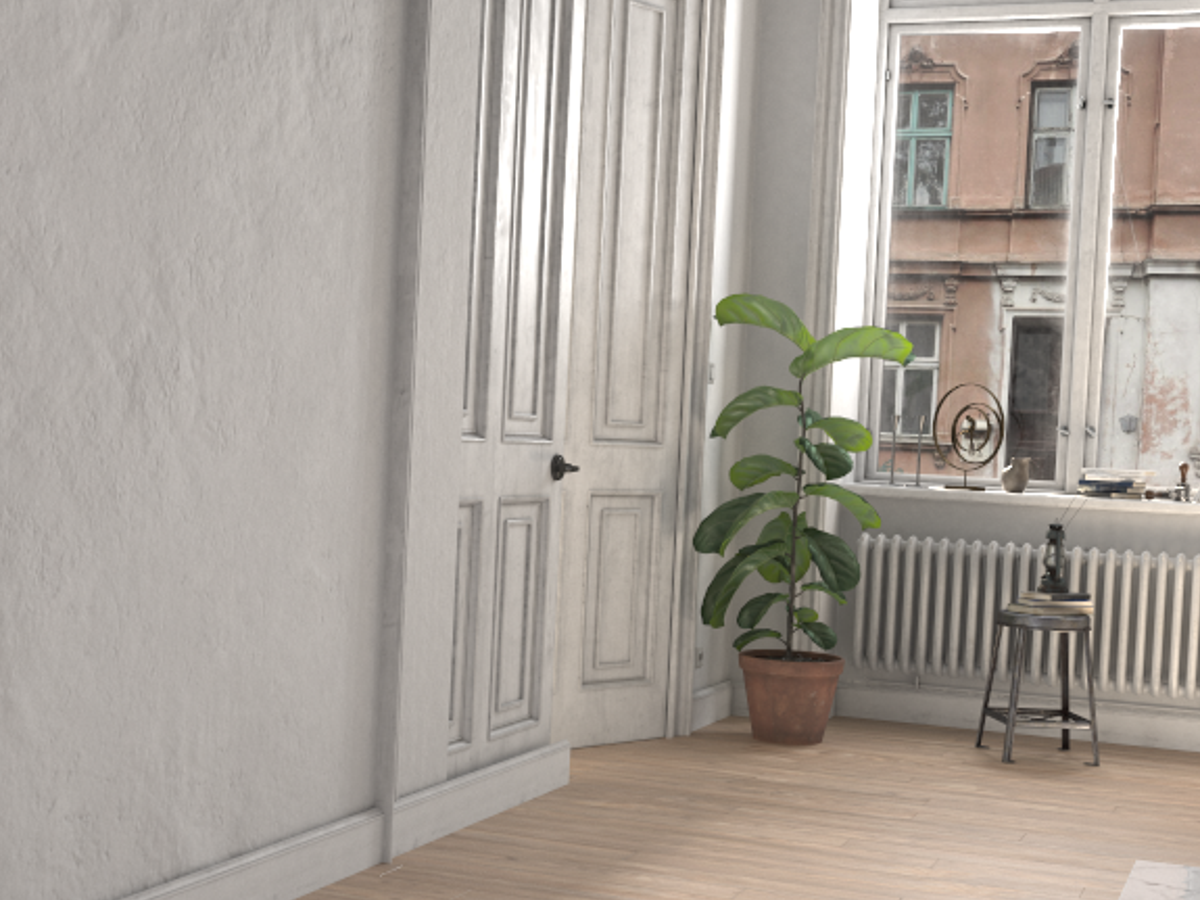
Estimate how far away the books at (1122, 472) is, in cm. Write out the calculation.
Edge pixels: (1080, 472), (1155, 474)
Actual span ≈ 29.1 cm
Apparent span = √((1155 − 1080)² + (474 − 472)²) = 75 px
Focal length ≈ 1850 px
Depth = focal length × actual span ÷ apparent span = 1850 × 29.1 ÷ 75 = 717.8 cm
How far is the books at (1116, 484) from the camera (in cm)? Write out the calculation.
Edge pixels: (1078, 483), (1144, 488)
Actual span ≈ 25.6 cm
Apparent span = √((1144 − 1078)² + (488 − 483)²) = 66 px
Depth = focal length × actual span ÷ apparent span = 1850 × 25.6 ÷ 66 = 717.6 cm
